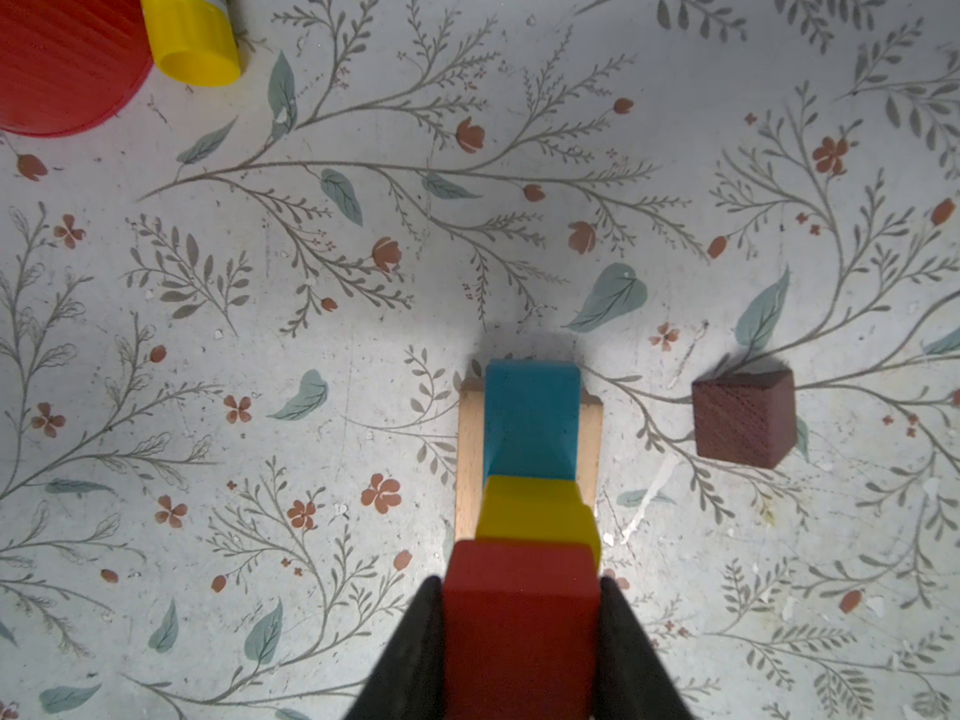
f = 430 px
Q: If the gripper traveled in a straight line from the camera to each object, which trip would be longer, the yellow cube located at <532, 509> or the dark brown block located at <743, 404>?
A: the dark brown block
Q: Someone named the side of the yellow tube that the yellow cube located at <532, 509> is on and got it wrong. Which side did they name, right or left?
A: left
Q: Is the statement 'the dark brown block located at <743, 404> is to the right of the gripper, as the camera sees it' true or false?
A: true
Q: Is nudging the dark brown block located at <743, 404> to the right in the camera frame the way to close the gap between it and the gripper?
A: no
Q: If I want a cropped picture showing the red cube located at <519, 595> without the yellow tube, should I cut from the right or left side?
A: left
